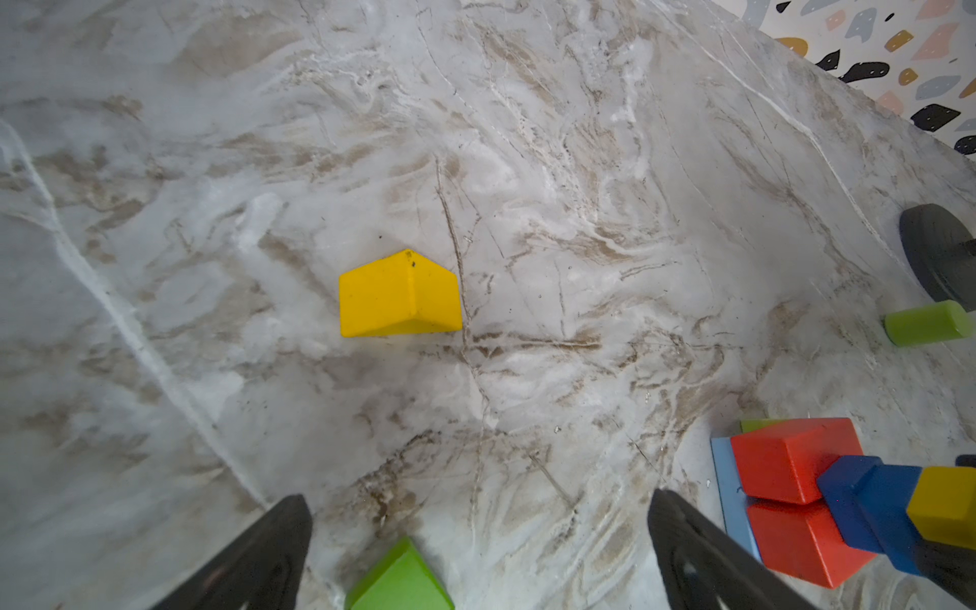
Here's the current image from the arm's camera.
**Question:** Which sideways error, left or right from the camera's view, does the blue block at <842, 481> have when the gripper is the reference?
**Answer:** right

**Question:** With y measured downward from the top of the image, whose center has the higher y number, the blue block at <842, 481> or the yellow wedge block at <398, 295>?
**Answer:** the blue block

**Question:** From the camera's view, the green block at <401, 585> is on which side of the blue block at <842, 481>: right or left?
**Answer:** left

